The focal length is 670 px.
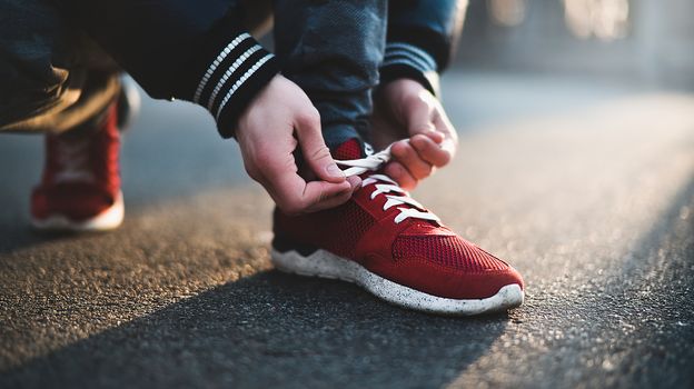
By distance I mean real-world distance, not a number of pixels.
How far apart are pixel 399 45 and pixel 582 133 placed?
1.77 metres

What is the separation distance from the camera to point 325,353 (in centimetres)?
58

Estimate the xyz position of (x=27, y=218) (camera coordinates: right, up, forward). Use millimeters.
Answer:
(-548, -41, 1143)

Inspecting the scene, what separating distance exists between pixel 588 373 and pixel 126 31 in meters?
0.55

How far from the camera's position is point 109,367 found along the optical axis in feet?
1.78

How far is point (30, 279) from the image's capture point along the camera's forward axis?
0.80 meters

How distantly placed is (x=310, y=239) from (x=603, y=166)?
119cm

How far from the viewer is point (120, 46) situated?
27.9 inches

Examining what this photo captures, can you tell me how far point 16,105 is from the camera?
30.0 inches

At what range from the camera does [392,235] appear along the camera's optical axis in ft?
2.35

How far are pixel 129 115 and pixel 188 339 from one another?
2.23 ft

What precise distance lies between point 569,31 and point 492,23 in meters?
1.07

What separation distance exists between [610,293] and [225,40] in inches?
19.9

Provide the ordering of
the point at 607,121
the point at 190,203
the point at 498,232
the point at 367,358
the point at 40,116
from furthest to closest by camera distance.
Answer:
the point at 607,121, the point at 190,203, the point at 498,232, the point at 40,116, the point at 367,358

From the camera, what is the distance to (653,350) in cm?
59

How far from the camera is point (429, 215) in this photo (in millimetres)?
742

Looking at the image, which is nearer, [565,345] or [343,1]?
[565,345]

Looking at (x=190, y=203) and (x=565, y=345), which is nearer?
(x=565, y=345)

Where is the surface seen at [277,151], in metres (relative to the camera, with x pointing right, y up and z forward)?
(-0.07, 0.04, 0.66)

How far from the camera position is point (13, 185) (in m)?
1.45

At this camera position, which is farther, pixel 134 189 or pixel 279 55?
pixel 134 189

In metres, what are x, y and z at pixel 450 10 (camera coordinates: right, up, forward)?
(0.14, 0.25, 0.90)

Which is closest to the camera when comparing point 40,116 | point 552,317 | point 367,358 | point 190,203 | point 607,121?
point 367,358
